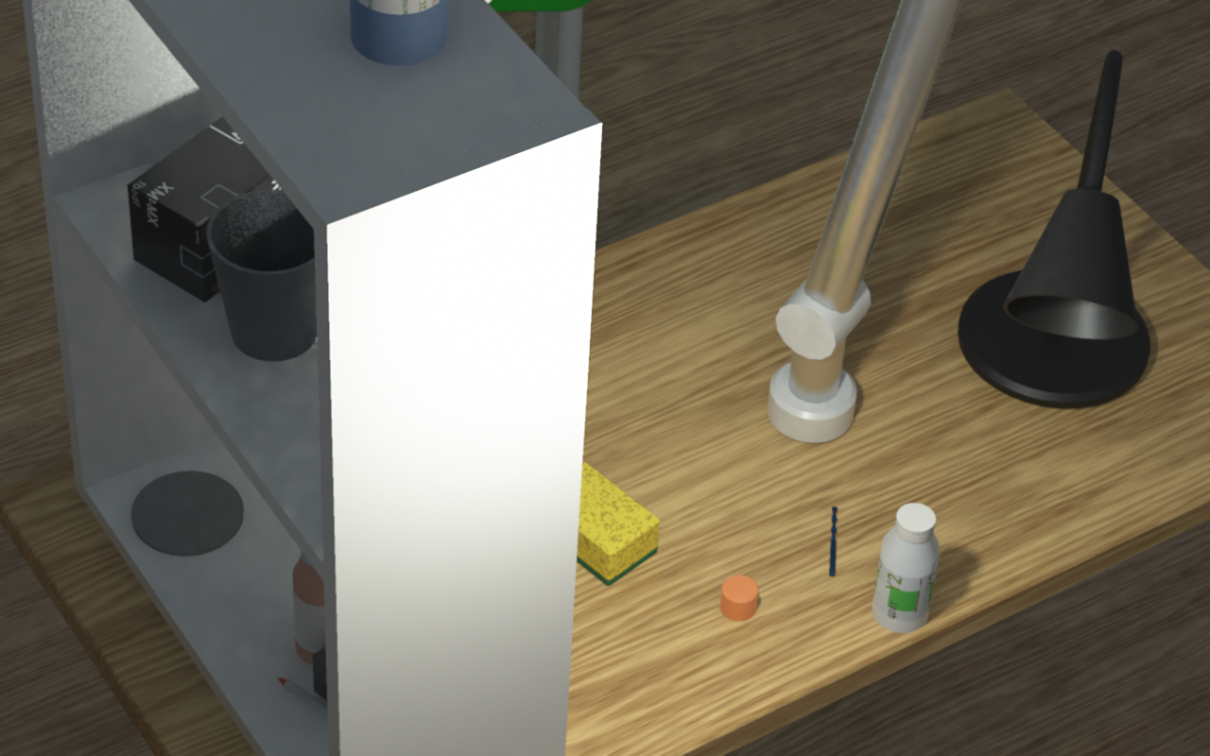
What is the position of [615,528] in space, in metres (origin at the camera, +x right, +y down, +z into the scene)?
(0.009, 0.119, 2.465)

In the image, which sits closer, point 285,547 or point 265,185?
point 265,185

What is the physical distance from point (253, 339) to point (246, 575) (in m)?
0.344

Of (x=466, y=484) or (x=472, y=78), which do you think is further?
(x=466, y=484)

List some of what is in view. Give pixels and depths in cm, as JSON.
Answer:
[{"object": "sponge", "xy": [613, 528], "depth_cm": 246.5}, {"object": "cup", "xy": [266, 274], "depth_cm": 209.4}]

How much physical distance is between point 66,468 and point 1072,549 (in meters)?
0.820

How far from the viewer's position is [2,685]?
342.8cm

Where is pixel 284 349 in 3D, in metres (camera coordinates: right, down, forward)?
(-0.222, -0.020, 2.161)

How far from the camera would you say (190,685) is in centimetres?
238.4

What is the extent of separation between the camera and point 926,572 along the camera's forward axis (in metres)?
2.408

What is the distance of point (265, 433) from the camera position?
6.957 ft

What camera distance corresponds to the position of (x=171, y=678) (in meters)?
2.389

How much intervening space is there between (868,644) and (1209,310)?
1.675 ft

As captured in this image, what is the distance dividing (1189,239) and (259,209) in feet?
6.982

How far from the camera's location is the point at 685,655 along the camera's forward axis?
7.965 feet

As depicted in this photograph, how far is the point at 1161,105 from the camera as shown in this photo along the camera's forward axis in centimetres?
423.0

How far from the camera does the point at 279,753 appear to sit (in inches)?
91.34

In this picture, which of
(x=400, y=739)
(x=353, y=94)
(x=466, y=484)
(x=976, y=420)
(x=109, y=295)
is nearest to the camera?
(x=353, y=94)
